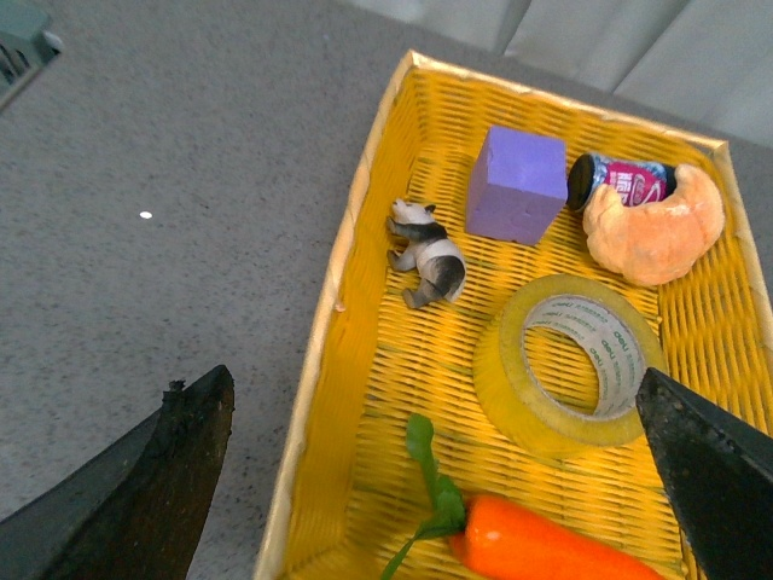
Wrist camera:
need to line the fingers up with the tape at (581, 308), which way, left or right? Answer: Right.
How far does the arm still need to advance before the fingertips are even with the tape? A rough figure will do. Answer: 19 cm.
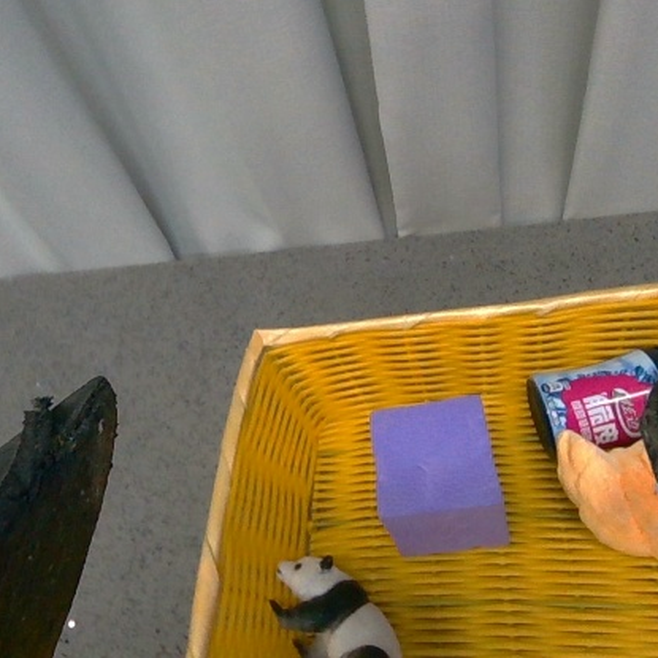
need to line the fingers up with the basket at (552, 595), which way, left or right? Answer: Right.
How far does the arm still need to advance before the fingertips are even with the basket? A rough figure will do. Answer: 11 cm.
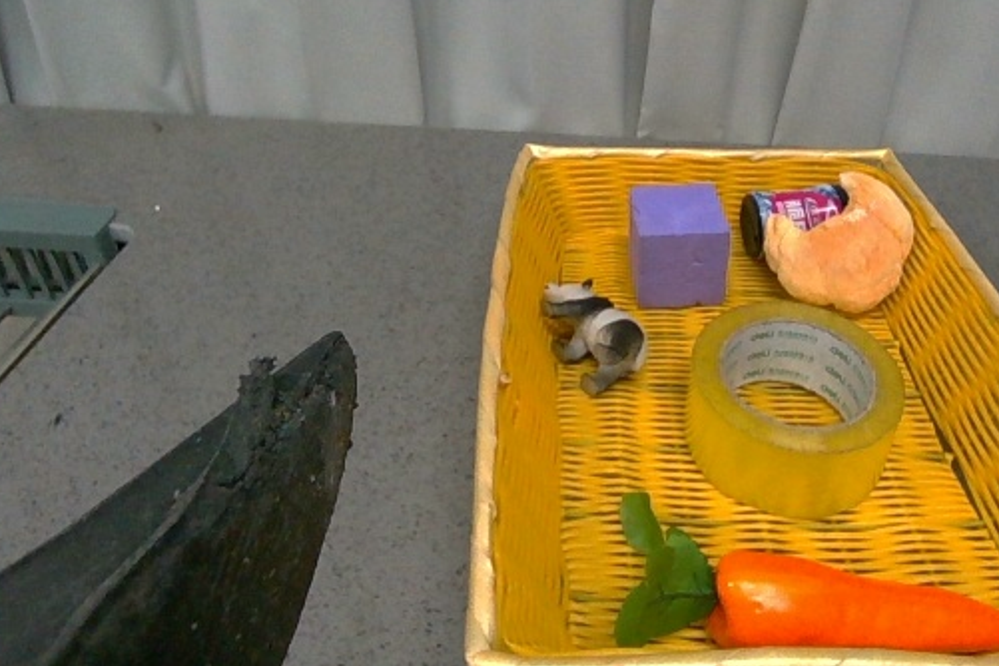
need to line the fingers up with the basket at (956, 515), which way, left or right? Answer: Right.
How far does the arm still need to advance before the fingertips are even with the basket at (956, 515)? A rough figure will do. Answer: 19 cm.
